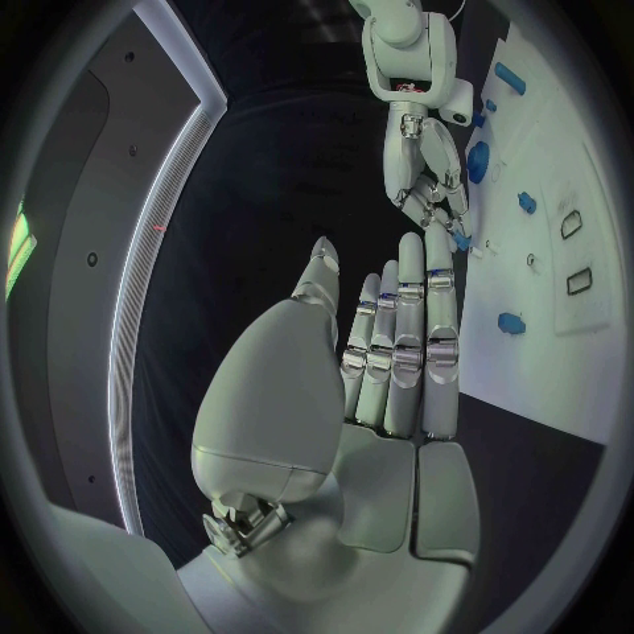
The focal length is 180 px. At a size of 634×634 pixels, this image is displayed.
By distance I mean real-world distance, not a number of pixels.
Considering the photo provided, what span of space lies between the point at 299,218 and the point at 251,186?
1.041ft

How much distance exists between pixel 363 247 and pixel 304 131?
1.953ft

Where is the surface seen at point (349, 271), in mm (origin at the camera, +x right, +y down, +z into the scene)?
(91, -115, 556)

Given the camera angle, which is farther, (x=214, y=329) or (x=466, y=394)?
(x=214, y=329)

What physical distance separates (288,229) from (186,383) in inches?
26.65

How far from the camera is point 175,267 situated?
78.1 centimetres

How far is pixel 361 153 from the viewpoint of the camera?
595mm

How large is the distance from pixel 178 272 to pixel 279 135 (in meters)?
0.769

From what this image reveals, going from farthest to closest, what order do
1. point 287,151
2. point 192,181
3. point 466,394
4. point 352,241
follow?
point 192,181, point 287,151, point 352,241, point 466,394

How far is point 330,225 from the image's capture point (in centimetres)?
58.2

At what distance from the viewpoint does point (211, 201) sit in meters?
0.774

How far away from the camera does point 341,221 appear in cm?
57.5

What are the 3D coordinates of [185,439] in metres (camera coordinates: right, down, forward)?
(-0.604, 0.437, 0.599)

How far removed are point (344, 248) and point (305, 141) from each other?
498 mm

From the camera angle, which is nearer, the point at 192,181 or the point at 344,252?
the point at 344,252

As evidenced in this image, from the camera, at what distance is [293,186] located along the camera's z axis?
645mm

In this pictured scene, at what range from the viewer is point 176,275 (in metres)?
0.765

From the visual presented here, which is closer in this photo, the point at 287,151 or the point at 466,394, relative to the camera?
the point at 466,394

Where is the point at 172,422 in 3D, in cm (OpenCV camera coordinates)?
(-71.2, 40.3, 63.2)

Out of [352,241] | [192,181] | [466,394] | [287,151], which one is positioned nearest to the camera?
[466,394]

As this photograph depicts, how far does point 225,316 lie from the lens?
2.086 ft

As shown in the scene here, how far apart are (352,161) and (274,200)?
1.093ft

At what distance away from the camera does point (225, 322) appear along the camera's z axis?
0.631 metres
